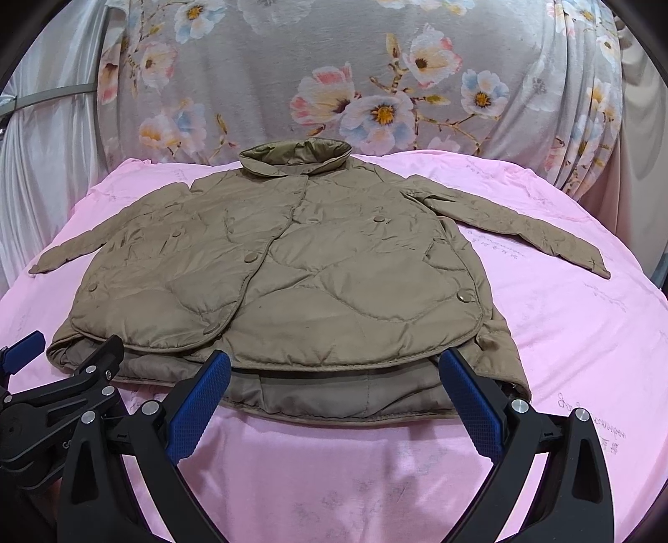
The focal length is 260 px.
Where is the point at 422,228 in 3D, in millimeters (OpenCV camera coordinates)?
(104, -63, 293)

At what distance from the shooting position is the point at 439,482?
106 mm

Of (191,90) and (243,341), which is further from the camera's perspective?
(191,90)

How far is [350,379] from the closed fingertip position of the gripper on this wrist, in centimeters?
2.6

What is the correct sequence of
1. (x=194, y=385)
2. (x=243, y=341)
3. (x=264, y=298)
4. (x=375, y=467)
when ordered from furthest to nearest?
(x=264, y=298)
(x=243, y=341)
(x=375, y=467)
(x=194, y=385)

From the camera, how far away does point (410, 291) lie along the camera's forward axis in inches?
7.55

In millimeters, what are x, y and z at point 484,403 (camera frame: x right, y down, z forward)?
(50, 41, 70)

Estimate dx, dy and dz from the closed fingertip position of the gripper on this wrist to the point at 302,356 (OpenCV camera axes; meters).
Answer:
(-0.020, 0.008, 0.017)

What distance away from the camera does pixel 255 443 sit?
12.8 centimetres

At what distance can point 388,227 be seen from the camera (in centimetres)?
29.2

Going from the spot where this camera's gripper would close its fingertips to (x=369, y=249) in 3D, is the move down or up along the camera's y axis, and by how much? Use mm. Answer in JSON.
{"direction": "up", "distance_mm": 67}

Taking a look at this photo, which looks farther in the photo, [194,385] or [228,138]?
[228,138]

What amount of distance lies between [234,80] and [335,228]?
0.605 meters

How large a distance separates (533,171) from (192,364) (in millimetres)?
987

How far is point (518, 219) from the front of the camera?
15.07 inches

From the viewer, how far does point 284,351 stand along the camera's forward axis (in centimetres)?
15.0

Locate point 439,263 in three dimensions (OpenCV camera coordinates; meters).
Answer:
(0.095, -0.016, 0.225)

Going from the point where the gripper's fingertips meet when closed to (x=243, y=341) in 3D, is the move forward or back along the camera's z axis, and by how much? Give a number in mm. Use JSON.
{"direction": "forward", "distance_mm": 28}

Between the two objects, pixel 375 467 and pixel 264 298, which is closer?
pixel 375 467

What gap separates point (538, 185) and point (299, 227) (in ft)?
2.496

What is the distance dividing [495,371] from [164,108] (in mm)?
949

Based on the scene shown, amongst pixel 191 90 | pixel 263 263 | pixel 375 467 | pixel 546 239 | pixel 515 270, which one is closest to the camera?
pixel 375 467

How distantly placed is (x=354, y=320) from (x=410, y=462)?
3.86 inches

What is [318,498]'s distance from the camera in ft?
0.340

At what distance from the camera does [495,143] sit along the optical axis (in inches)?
24.08

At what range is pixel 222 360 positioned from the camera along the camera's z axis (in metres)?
0.101

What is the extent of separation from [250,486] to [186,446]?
0.248 ft
